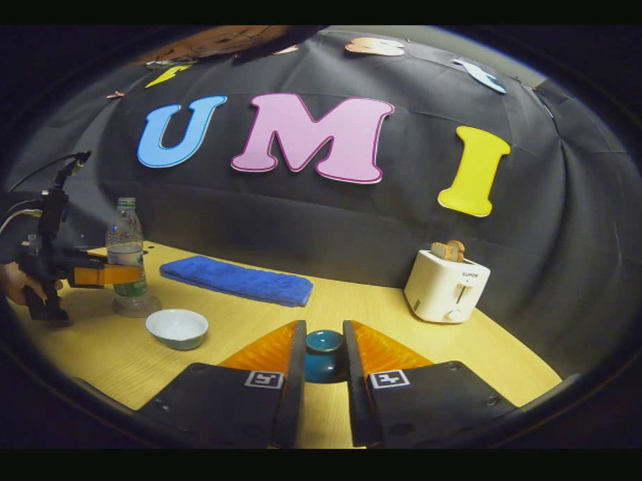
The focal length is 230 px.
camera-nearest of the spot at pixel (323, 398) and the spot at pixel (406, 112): spot at pixel (323, 398)
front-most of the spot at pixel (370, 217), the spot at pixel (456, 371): spot at pixel (456, 371)
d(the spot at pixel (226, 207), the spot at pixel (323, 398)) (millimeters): 578
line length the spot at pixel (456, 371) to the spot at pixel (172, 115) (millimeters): 934
